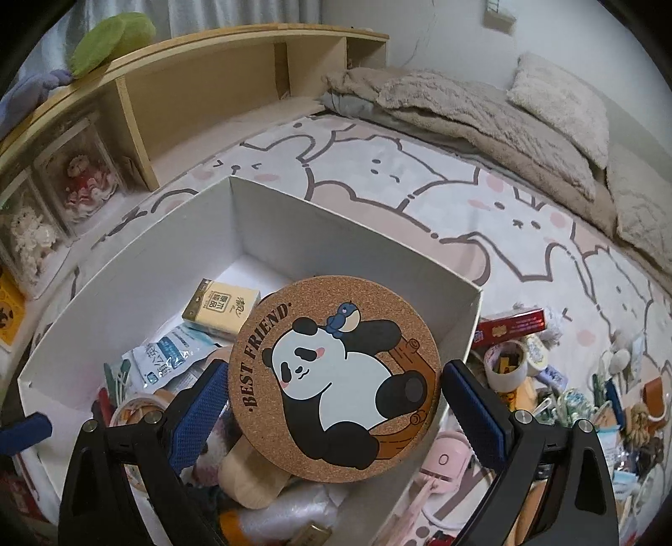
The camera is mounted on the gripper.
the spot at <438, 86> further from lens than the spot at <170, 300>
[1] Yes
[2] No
1
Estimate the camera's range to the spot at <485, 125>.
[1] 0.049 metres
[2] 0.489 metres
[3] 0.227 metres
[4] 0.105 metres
2
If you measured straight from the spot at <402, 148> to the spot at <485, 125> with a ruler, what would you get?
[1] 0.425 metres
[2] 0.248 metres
2
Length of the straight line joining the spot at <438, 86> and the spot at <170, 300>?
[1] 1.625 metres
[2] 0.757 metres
2
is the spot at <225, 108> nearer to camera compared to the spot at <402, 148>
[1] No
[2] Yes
1
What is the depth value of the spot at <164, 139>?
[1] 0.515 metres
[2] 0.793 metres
1
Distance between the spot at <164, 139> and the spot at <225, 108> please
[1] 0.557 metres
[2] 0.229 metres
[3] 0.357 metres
2
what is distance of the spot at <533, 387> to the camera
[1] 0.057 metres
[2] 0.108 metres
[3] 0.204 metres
3
